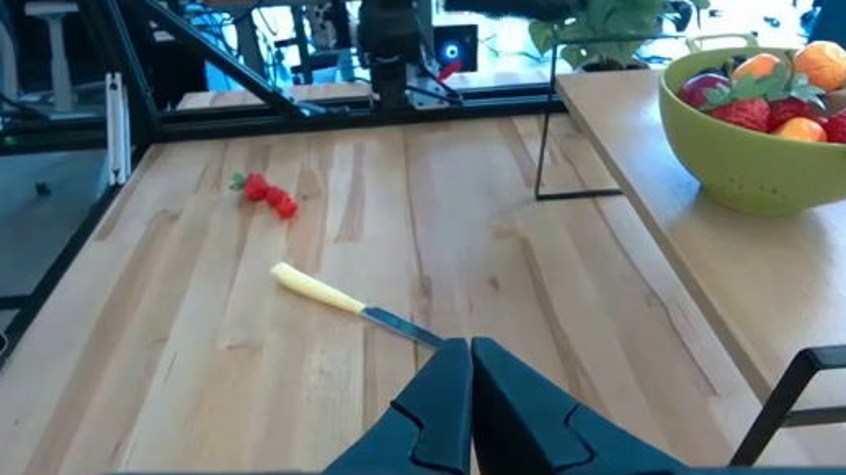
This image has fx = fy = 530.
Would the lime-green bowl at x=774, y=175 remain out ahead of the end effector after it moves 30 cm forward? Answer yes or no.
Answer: No
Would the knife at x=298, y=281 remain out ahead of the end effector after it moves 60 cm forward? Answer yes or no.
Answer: No
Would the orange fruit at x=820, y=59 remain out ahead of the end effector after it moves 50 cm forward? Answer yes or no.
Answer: No
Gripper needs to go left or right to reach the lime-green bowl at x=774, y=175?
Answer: right
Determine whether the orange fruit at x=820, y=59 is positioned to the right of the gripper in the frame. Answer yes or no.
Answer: Yes
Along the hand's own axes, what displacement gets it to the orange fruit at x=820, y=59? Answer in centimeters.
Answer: right 20.7 / up 6.7 / forward 22.0
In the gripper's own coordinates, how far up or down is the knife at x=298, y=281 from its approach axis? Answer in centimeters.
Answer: down 12.8
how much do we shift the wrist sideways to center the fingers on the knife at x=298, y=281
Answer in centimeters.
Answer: left 13.7
